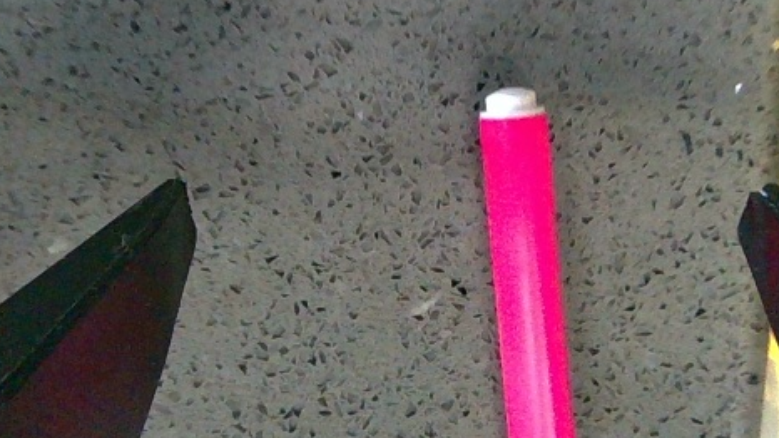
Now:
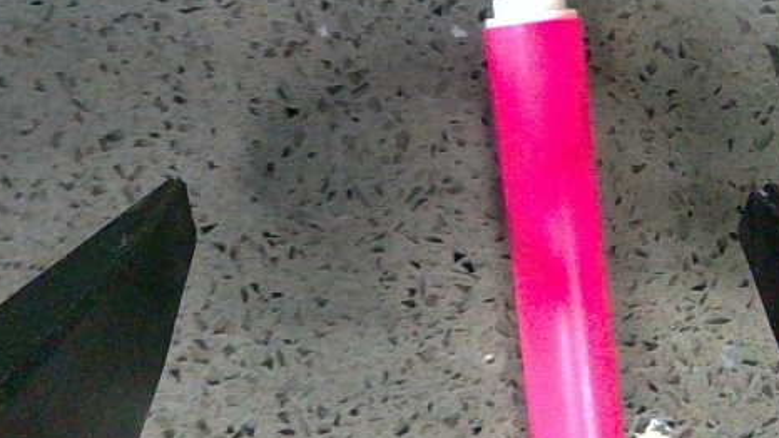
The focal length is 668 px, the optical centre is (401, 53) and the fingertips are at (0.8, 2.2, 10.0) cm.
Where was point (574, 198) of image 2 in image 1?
[540, 241]
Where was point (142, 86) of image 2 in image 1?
[226, 152]
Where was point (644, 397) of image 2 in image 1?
[588, 389]
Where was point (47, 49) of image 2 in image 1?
[156, 123]
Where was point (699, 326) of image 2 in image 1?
[629, 337]
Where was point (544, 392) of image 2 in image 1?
[516, 383]
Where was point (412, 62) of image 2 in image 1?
[425, 139]
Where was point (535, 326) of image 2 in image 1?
[510, 335]
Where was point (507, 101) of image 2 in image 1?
[494, 170]
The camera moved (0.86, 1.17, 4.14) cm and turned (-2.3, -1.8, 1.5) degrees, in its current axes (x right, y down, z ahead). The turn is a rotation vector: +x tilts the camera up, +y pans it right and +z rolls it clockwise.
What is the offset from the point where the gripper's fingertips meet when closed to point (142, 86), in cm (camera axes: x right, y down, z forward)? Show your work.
Match in image 1: (226, 152)
Lens distortion: small
With the camera's turn undone = (226, 152) rotated by (2.3, 1.8, -1.5) degrees = (251, 128)
Parallax in x = 251 - 142 = 109 px
Pixels from centre = 251 - 401 = -150 px
Depth = (focal length × move right - pixels from centre × move ahead) / parallax = (668 × 0.86 - (-150) × 4.14) / 109 = (574.48 - (-621)) / 109 = 1195.48 / 109 = 11.0 cm
Right of the camera = (x - centre x) × depth / focal length = (142 - 401) × 11.0 / 668 = -4.3 cm
Down from the camera = (y - centre y) × depth / focal length = (86 - 53) × 11.0 / 668 = 0.5 cm
Offset = (right, down, depth) - fingertips = (-4.3, 0.5, 11.0) - (0.8, 2.2, 10.0) = (-5.1, -1.7, 1.0) cm
Between the fingers? no
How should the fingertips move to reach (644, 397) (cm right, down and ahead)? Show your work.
Match in image 1: (588, 389)
Lens distortion: small
With the camera's turn undone = (588, 389) rotated by (2.3, 1.8, -1.5) degrees = (615, 354)
Parallax in y = 354 - 397 = -43 px
Pixels from centre = 354 - 53 = 301 px
Depth = (focal length × move down - pixels from centre × move ahead) / parallax = (668 × 1.17 - 301 × 4.14) / (-43) = (781.56 - 1246.14) / (-43) = -464.58 / (-43) = 10.8 cm
Right of the camera = (x - centre x) × depth / focal length = (644 - 401) × 10.8 / 668 = 3.9 cm
Down from the camera = (y - centre y) × depth / focal length = (397 - 53) × 10.8 / 668 = 5.6 cm
Offset = (right, down, depth) - fingertips = (3.9, 5.6, 10.8) - (0.8, 2.2, 10.0) = (3.1, 3.4, 0.8) cm
Between the fingers? no
